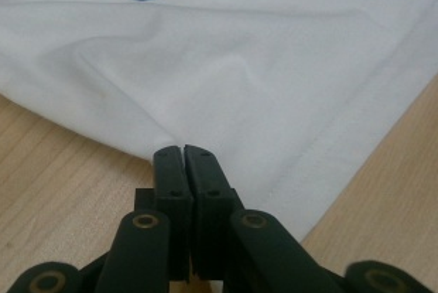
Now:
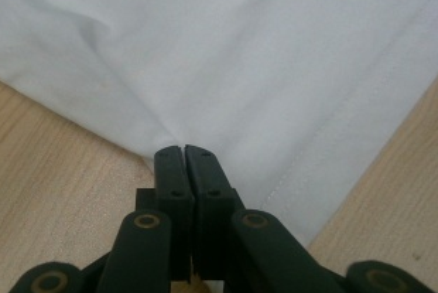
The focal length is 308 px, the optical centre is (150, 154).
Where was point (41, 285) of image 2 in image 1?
on the gripper
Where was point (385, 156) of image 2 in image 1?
out of view
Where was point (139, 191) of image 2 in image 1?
on the gripper
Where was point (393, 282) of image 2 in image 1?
on the gripper
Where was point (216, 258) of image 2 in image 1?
on the gripper
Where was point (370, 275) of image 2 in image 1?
on the gripper
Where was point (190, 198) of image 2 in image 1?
on the gripper
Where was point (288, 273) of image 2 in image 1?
on the gripper
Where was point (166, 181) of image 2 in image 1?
on the gripper
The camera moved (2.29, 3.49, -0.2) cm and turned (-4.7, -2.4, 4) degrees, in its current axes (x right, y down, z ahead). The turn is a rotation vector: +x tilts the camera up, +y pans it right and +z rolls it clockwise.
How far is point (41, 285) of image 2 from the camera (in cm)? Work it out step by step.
Same point in image 1: it moves with the camera, so can't triangulate
Depth ~ 5.6 cm
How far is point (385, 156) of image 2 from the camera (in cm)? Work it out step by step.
Same point in image 1: out of view, so can't triangulate
Depth ~ 11.4 cm
